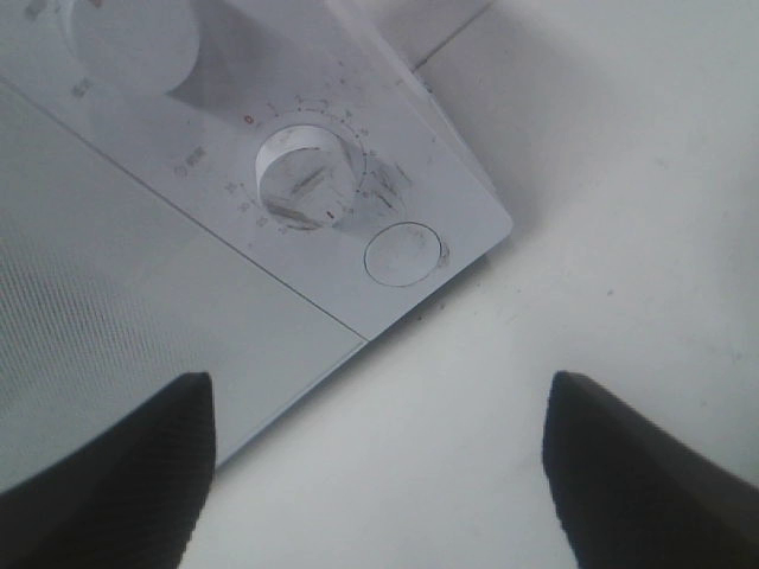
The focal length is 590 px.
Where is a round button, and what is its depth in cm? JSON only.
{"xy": [403, 254], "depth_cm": 26.4}
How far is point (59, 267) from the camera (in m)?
0.238
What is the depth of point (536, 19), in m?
0.394
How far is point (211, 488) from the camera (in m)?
0.344
